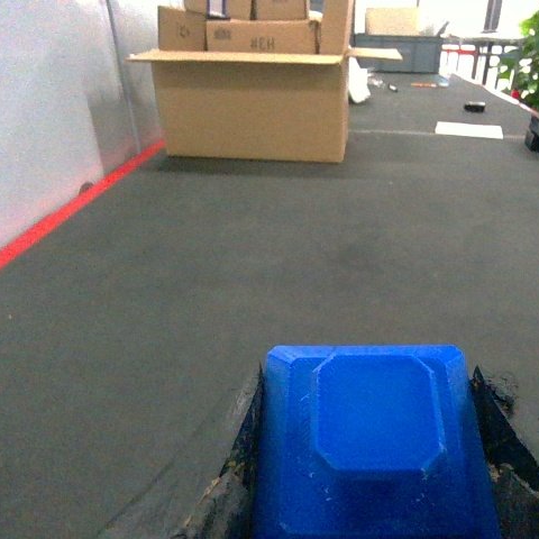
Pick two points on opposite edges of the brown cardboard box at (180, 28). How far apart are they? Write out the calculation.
Physical span ≈ 11.1 cm
Endpoints: (158, 28), (204, 28)
Apparent span = 204 − 158 = 46 px
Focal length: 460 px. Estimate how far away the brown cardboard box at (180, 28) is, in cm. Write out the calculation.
Distance = focal length × physical span / apparent span = 460 × 11.1 / 46 = 111.0 cm
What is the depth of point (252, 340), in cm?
54.0
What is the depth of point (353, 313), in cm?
58.9
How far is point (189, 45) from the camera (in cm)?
106.9
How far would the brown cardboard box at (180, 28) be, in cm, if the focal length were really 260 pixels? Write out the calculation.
Distance = focal length × physical span / apparent span = 260 × 11.1 / 46 = 62.7 cm
